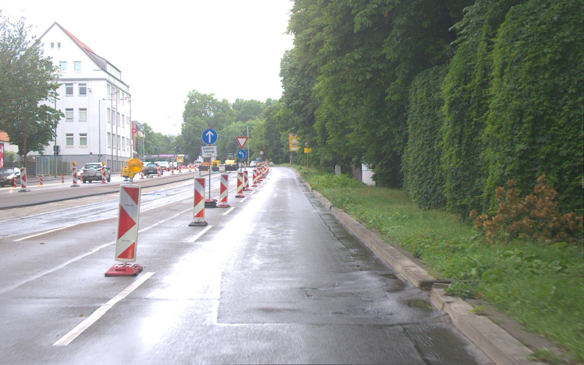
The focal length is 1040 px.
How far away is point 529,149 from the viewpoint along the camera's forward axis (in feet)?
58.6

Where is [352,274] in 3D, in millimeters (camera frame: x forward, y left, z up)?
(14888, -897, -1353)

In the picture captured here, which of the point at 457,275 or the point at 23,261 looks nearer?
the point at 457,275

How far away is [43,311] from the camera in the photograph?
35.5ft

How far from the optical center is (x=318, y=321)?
402 inches

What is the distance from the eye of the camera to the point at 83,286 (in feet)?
43.1

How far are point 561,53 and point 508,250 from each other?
4.24m

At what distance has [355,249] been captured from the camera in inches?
752

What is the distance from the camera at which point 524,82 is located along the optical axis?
18.0 metres

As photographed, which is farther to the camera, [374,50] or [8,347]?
[374,50]

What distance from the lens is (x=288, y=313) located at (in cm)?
1067

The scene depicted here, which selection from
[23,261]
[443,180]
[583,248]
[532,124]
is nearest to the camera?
[583,248]

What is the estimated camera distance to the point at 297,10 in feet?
151

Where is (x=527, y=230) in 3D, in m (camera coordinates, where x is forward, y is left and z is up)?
(16.20, -3.70, -0.79)

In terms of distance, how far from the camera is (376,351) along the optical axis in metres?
8.65

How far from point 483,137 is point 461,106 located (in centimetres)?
91

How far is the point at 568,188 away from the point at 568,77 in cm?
186

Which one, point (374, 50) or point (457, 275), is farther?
point (374, 50)

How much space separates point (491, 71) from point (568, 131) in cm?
428

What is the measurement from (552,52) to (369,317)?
8.94 metres

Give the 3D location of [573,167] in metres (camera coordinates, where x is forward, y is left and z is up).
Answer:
(17.59, -4.79, 0.20)

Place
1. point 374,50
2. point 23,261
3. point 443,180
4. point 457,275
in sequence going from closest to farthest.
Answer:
1. point 457,275
2. point 23,261
3. point 443,180
4. point 374,50

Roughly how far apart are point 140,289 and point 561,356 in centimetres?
655
